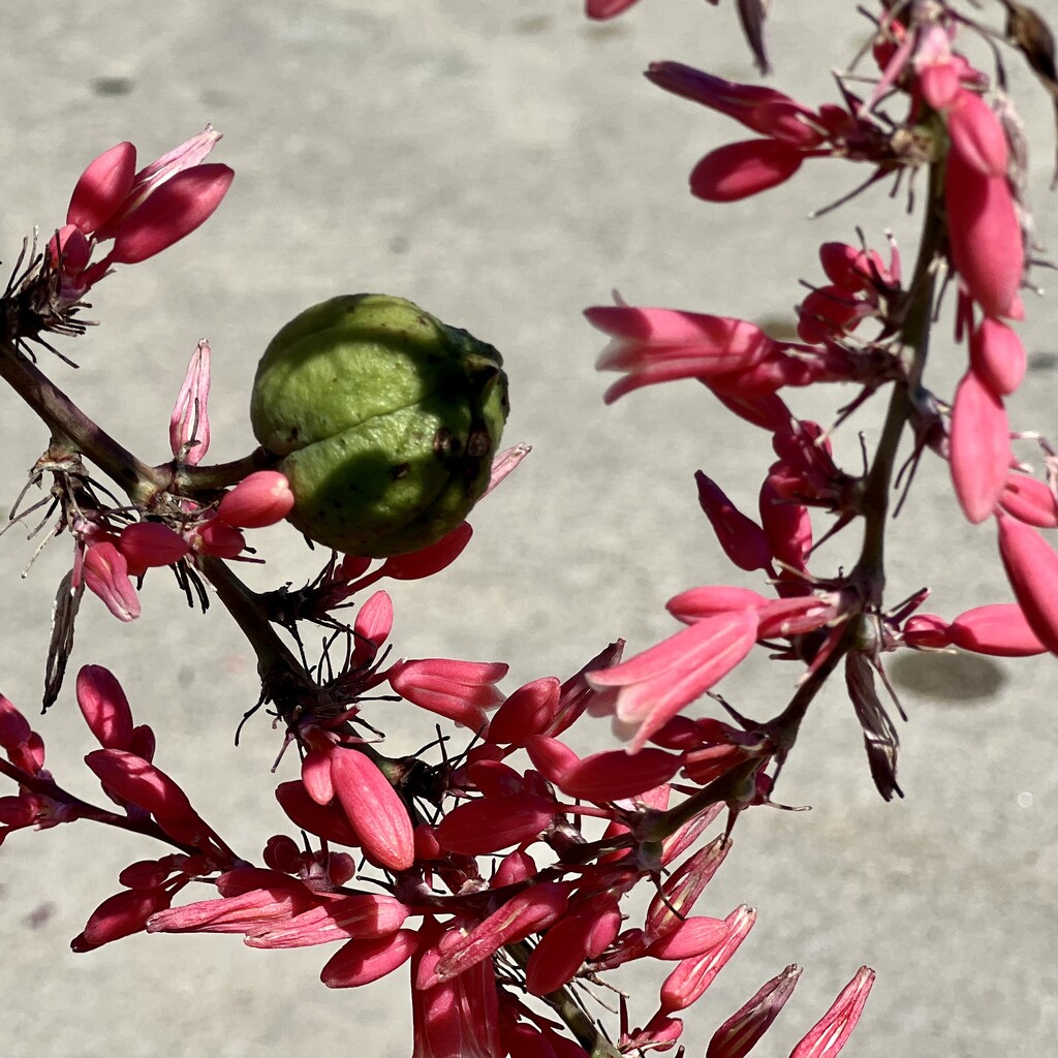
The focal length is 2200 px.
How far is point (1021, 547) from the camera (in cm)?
21.8
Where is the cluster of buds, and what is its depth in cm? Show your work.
Location: (134, 210)
Edges: (52, 265), (219, 137)
Apparent size = sqrt((219 - 52)^2 + (265 - 137)^2) = 210 px
Physical size: about 2.6 cm
Distance from the camera = focal length * physical size / apparent size = 2200 * 2.6 / 210 = 27.2 cm
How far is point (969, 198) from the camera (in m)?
0.199
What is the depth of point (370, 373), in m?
0.246
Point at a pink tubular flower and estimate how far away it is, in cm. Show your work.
Location: (675, 345)
Edges: (603, 349), (785, 347)
Apparent size = sqrt((785 - 603)^2 + (349 - 347)^2) = 182 px
Physical size: about 1.8 cm
Distance from the camera = focal length * physical size / apparent size = 2200 * 1.8 / 182 = 21.8 cm
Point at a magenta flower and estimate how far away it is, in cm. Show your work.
Location: (978, 447)
Edges: (971, 368), (981, 521)
Apparent size = sqrt((981 - 971)^2 + (521 - 368)^2) = 153 px
Physical size: about 1.4 cm
Distance from the camera = focal length * physical size / apparent size = 2200 * 1.4 / 153 = 20.1 cm
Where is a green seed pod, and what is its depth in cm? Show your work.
Location: (379, 422)
Edges: (331, 301), (428, 543)
Apparent size = sqrt((428 - 331)^2 + (543 - 301)^2) = 261 px
Physical size: about 2.9 cm
Distance from the camera = focal length * physical size / apparent size = 2200 * 2.9 / 261 = 24.4 cm
